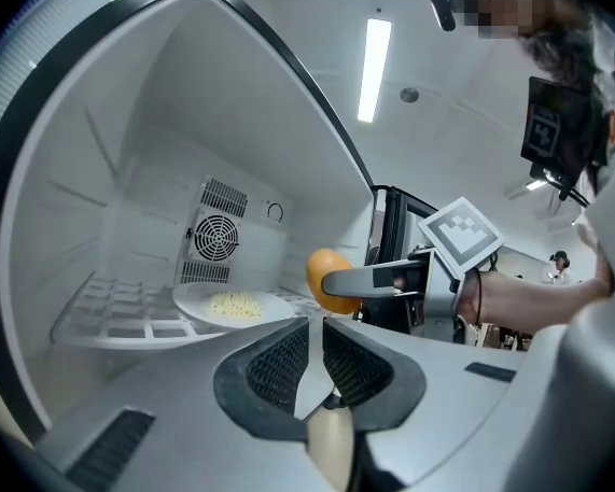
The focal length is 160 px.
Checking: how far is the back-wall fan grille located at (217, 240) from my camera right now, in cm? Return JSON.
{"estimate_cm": 26.5}

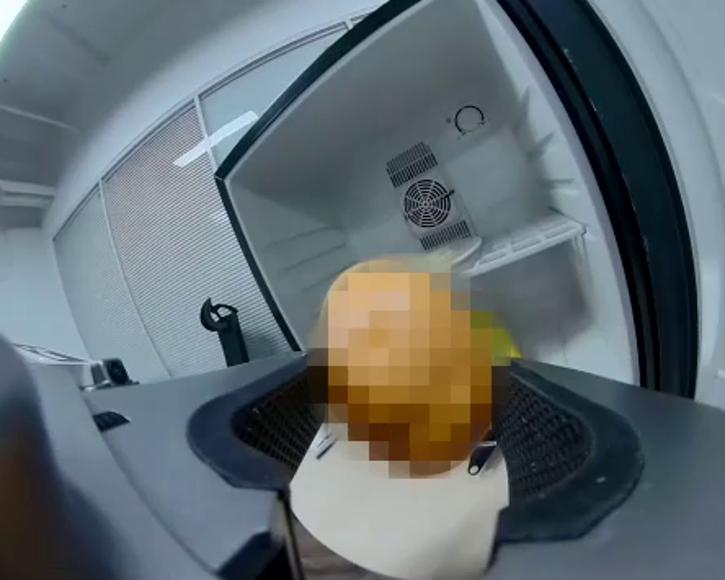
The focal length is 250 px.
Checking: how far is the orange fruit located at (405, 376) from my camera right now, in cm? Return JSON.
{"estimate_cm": 8.2}

